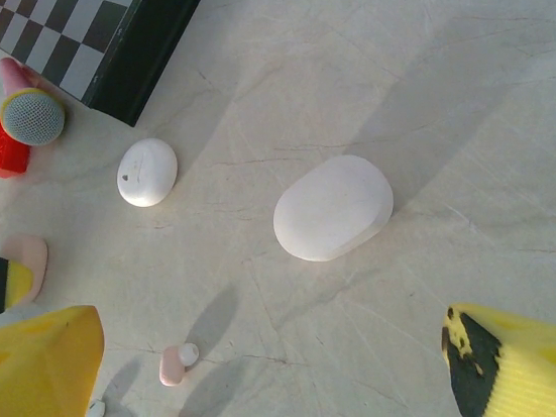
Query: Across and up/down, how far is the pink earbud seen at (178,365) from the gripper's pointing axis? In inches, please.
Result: left by 2.1 in / down by 5.0 in
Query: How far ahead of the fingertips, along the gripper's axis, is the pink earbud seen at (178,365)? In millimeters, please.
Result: 89 mm
